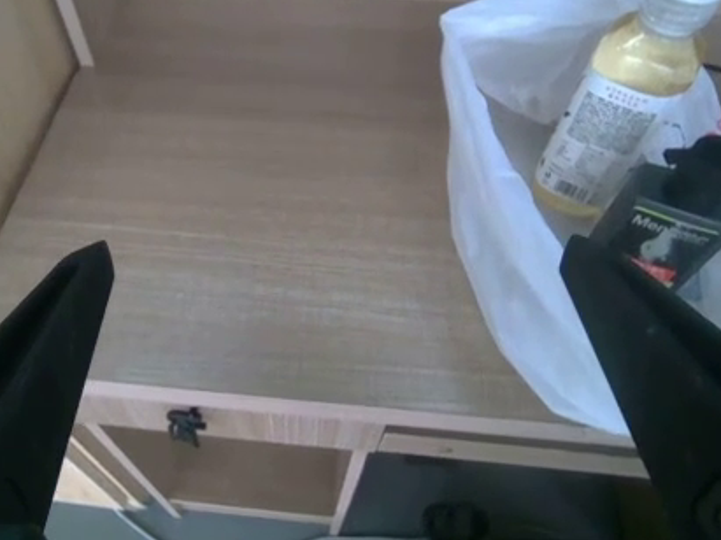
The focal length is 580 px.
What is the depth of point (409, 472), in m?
1.061
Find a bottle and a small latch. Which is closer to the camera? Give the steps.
Bottle: at (644, 65), depth ≈ 36.3 cm
Small latch: at (185, 421), depth ≈ 43.3 cm
Compare the depths: 36.3 < 43.3
Answer: bottle
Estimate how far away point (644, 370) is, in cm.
10.1
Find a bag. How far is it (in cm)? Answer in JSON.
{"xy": [523, 34], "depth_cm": 44.8}
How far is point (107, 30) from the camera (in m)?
0.594
